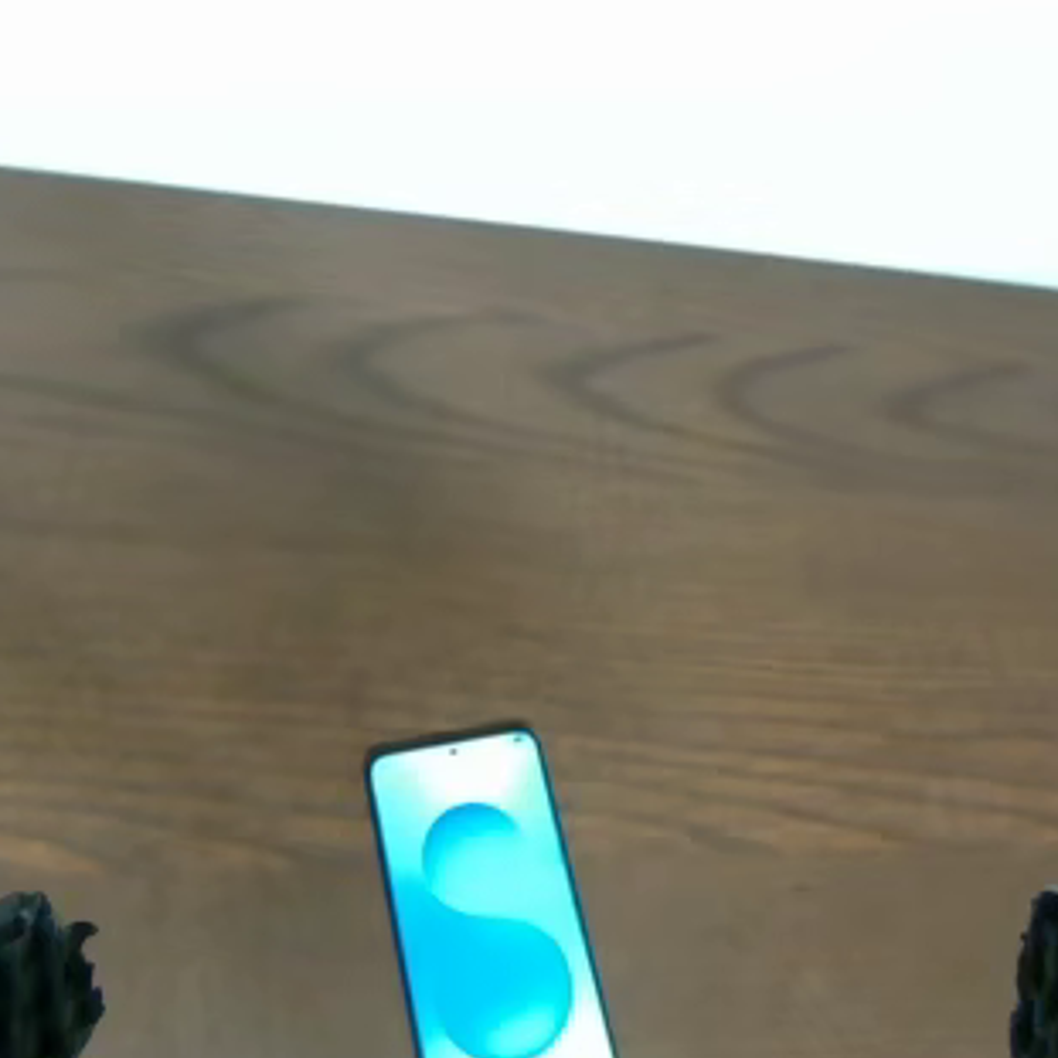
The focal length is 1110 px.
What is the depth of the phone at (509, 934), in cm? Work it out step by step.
Real size: about 7.4 cm
Edge pixels: (400, 957), (583, 920)
Size in the image = sqrt((583 - 400)^2 + (957 - 920)^2) = 187 px
Depth = focal length * real size / size in the image = 1110 * 7.4 / 187 = 43.9 cm
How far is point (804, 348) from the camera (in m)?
0.630
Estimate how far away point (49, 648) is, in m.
0.455
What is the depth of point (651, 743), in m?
0.500
